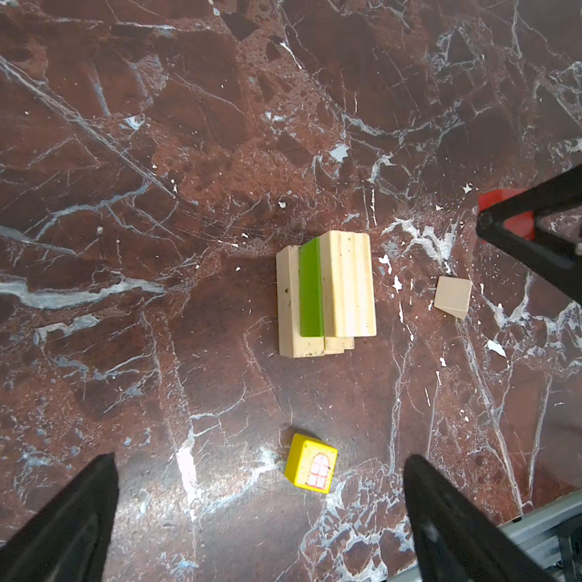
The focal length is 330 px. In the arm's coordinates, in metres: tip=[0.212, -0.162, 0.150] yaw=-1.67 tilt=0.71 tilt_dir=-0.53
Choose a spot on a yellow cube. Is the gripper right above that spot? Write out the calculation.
Yellow cube: pixel (311, 463)
Going straight down, the gripper lands at: (189, 404)
Gap right in the picture ≈ 0.083 m
Gap up in the picture ≈ -0.040 m
Picture right, in the arm's axes = (cos(yaw), sin(yaw)) = (cos(-1.67), sin(-1.67)) = (-0.099, -0.995)
Picture up, in the arm's axes = (-sin(yaw), cos(yaw)) = (0.995, -0.099)
Move = gap right * picture right + gap up * picture up = 0.083 * (-0.099, -0.995) + (-0.040) * (0.995, -0.099) = (-0.048, -0.079) m
Target = tip + move = (0.212, -0.162) + (-0.048, -0.079) = (0.164, -0.241) m
Distance to move = sqrt((-0.048)^2 + (-0.079)^2) = 0.092 m
Lined up (within 0.02 m)? 0.092 >= 0.02, so no
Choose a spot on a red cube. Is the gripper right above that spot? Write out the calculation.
Red cube: pixel (521, 225)
Going straight down, the gripper lands at: (189, 404)
Gap right in the picture ≈ 0.187 m
Gap up in the picture ≈ 0.105 m
Picture right, in the arm's axes = (cos(yaw), sin(yaw)) = (cos(-1.67), sin(-1.67)) = (-0.099, -0.995)
Picture up, in the arm's axes = (-sin(yaw), cos(yaw)) = (0.995, -0.099)
Move = gap right * picture right + gap up * picture up = 0.187 * (-0.099, -0.995) + 0.105 * (0.995, -0.099) = (0.086, -0.196) m
Target = tip + move = (0.212, -0.162) + (0.086, -0.196) = (0.298, -0.358) m
Distance to move = sqrt(0.086^2 + (-0.196)^2) = 0.214 m
Lined up (within 0.02 m)? 0.214 >= 0.02, so no
